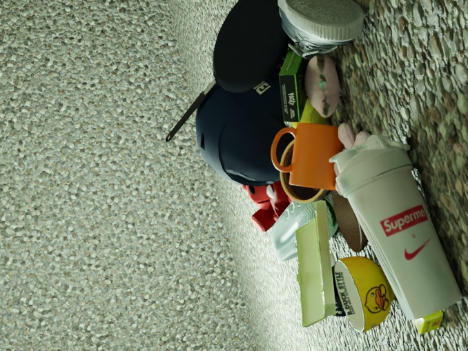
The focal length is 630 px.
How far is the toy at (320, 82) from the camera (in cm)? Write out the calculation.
Edge pixels: (316, 55), (328, 117)
Physical size ≈ 9.6 cm
Size in the image = sqrt((328 - 316)^2 + (117 - 55)^2) = 63 px
Distance from the camera = focal length * physical size / size in the image = 630 * 9.6 / 63 = 96.0 cm
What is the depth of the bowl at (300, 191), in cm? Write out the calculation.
Edge pixels: (286, 146), (323, 198)
Physical size ≈ 10.8 cm
Size in the image = sqrt((323 - 286)^2 + (198 - 146)^2) = 64 px
Distance from the camera = focal length * physical size / size in the image = 630 * 10.8 / 64 = 106.3 cm
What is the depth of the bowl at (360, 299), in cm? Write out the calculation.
Edge pixels: (347, 257), (376, 326)
Physical size ≈ 11.7 cm
Size in the image = sqrt((376 - 347)^2 + (326 - 257)^2) = 75 px
Distance from the camera = focal length * physical size / size in the image = 630 * 11.7 / 75 = 98.3 cm
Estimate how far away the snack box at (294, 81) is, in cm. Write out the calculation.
Edge pixels: (292, 50), (290, 122)
Physical size ≈ 11.3 cm
Size in the image = sqrt((292 - 290)^2 + (122 - 50)^2) = 72 px
Distance from the camera = focal length * physical size / size in the image = 630 * 11.3 / 72 = 98.9 cm
